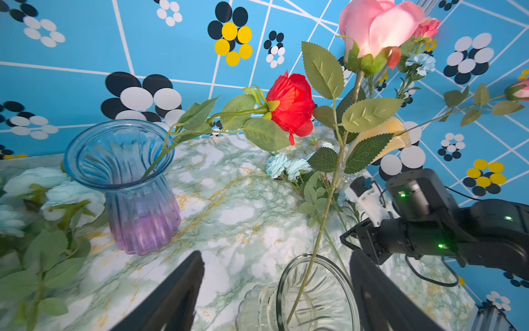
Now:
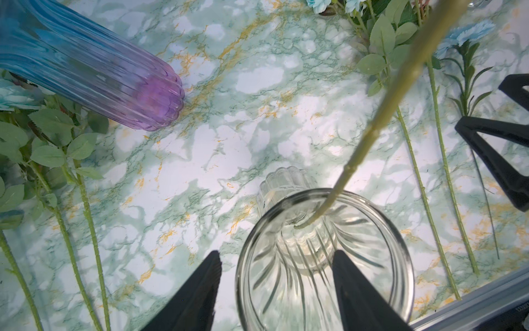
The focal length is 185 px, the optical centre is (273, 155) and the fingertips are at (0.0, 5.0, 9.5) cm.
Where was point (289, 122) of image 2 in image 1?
[259, 246]
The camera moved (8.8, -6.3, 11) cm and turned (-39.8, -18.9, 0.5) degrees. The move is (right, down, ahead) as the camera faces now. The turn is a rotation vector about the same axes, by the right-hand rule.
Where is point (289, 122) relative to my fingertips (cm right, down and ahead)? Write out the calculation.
In image 1: (259, 246)
Lens distortion: small
Without the rotation = (259, 246) rotated by (39.8, 18.9, -0.5) degrees = (323, 109)
Parallax in x = 323 − 289 = 34 px
Pixels from centre = 323 − 273 = 50 px
Depth = (focal length × move right − pixels from centre × move ahead) ÷ parallax = (185 × 8.8 − 50 × 11) ÷ 34 = (1628 − 550) ÷ 34 = 1078 ÷ 34 = 31.7 cm
Right of the camera ≈ 2.8 cm
Down from the camera ≈ -5.4 cm
From the fingertips = (right, down, depth) − fingertips = (2.8, -5.4, 31.7) − (0.0, 5.0, 9.5) = (2.8, -10.4, 22.2) cm
Between the fingers? no
